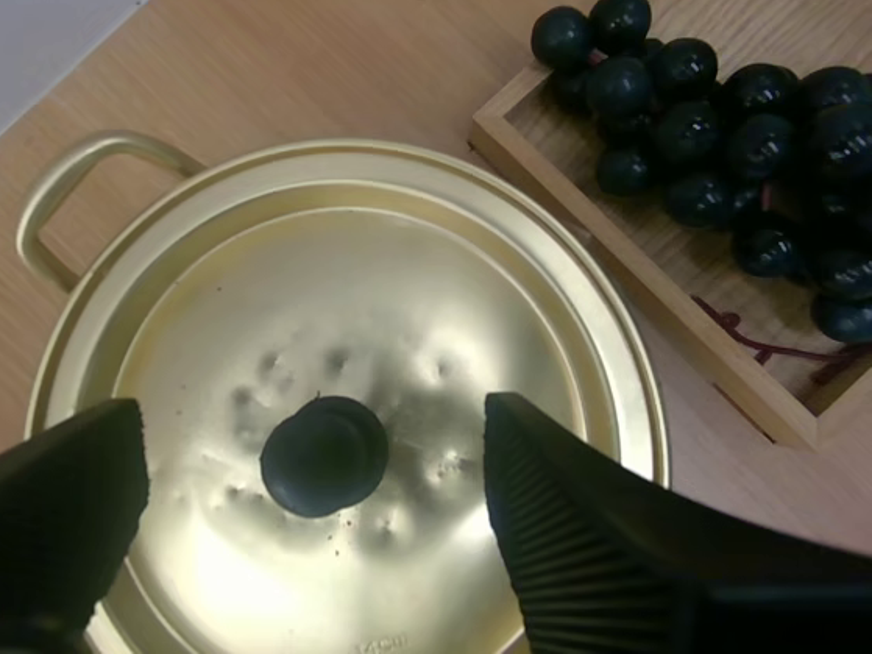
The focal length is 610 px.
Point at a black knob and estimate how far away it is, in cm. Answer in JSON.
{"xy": [325, 454], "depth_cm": 13.5}
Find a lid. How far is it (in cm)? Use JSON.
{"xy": [390, 311], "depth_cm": 16.7}
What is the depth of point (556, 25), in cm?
20.4
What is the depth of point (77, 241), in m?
0.257
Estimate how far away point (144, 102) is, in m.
0.263
